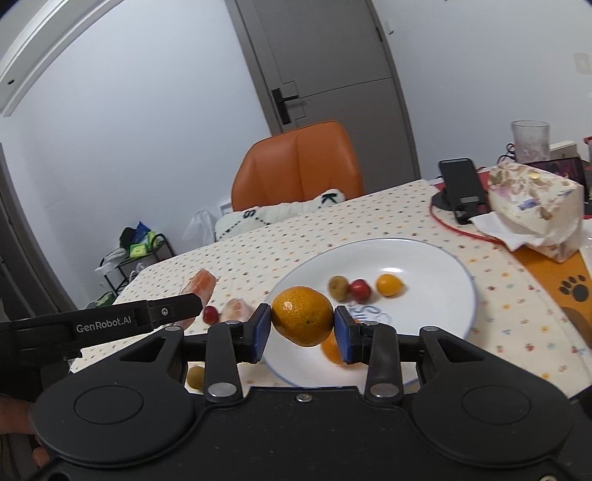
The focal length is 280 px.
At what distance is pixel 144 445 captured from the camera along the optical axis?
34mm

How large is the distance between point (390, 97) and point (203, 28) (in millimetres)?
1306

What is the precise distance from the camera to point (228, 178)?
1757 mm

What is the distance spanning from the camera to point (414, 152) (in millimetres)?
1685

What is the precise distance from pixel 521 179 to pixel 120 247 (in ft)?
7.583

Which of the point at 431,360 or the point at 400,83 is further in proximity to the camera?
the point at 400,83

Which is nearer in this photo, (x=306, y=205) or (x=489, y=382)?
(x=489, y=382)

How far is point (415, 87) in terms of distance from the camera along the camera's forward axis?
4.273 ft

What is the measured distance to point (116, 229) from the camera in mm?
1863

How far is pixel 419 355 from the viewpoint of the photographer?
84 millimetres

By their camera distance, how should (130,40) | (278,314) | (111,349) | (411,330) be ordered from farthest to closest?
(130,40) > (111,349) > (411,330) > (278,314)

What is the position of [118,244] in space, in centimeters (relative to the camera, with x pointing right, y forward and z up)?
(-154.6, 191.8, -0.6)

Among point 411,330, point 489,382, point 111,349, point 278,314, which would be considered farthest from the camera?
point 111,349

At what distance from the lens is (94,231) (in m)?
1.851

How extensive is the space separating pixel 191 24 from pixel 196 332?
74.43 inches

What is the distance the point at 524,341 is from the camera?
6.66 inches

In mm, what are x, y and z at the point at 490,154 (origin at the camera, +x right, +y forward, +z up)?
(750, 885, 362)

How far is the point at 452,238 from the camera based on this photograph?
0.338 m

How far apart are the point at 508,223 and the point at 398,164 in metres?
1.585

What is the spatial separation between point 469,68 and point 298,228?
3.127 ft

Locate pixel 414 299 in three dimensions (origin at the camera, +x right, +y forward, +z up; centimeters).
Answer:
(11.1, 26.0, -5.6)

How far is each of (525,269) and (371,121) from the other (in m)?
1.606

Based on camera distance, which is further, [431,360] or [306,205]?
[306,205]
